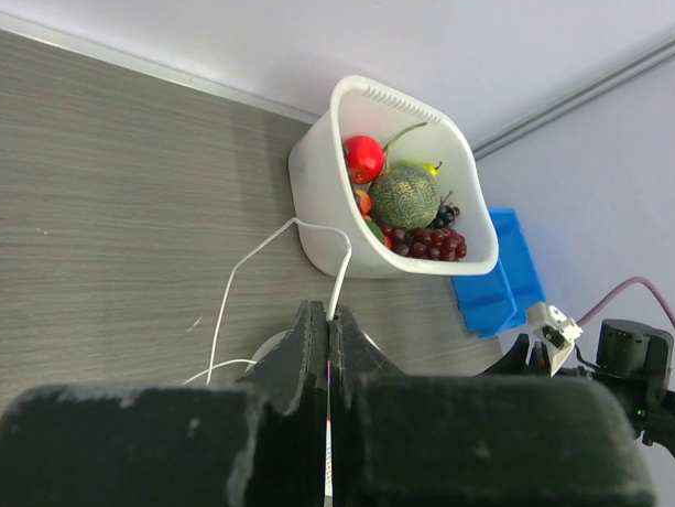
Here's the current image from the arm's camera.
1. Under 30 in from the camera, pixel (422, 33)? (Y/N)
Y
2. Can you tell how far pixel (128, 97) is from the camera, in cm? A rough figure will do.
Around 53 cm.
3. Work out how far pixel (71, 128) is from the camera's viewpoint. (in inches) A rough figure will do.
About 18 in from the camera.
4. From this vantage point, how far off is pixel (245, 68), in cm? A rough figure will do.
63 cm from the camera.
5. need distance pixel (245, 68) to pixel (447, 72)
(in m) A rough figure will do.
Around 0.34 m, point to point.
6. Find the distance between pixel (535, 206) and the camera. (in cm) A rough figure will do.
Its depth is about 93 cm.
